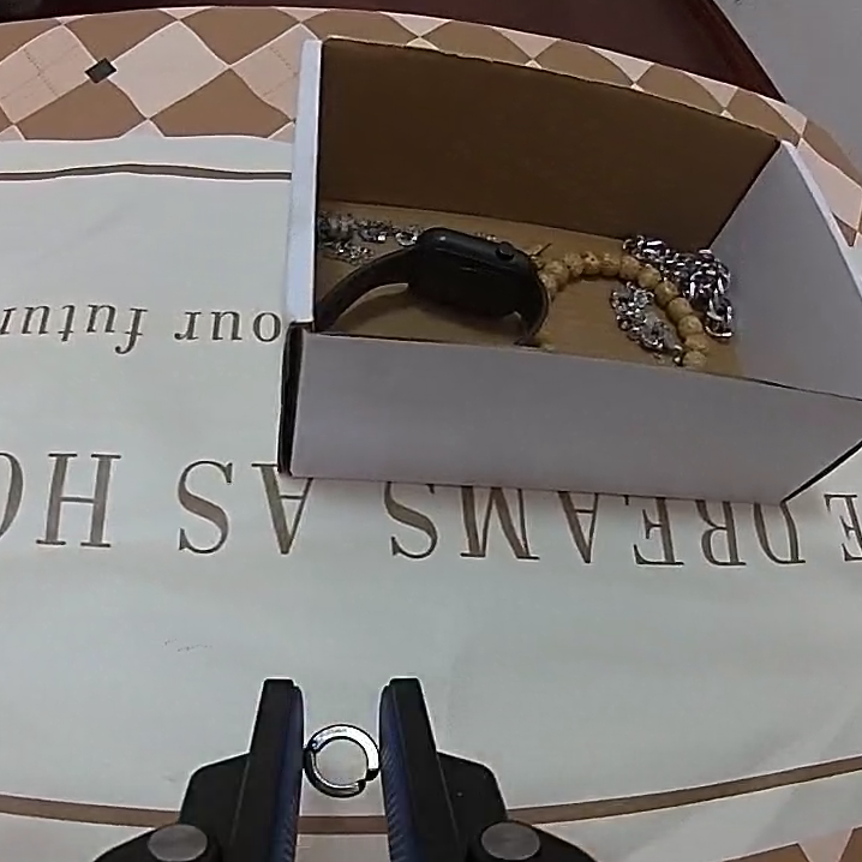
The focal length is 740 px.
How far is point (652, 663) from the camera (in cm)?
20.3
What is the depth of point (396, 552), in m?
0.209
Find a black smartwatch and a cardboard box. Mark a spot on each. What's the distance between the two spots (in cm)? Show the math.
Black smartwatch: pixel (453, 269), depth ≈ 22.2 cm
Cardboard box: pixel (526, 155), depth ≈ 23.7 cm
Offset across the image ≈ 6.0 cm
Depth offset = 23.7 - 22.2 = 1.5 cm
Straight-line distance = √(offset across the image² + depth offset²) = √(6.0² + 1.5²) = 6.2 cm
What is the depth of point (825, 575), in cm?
22.1
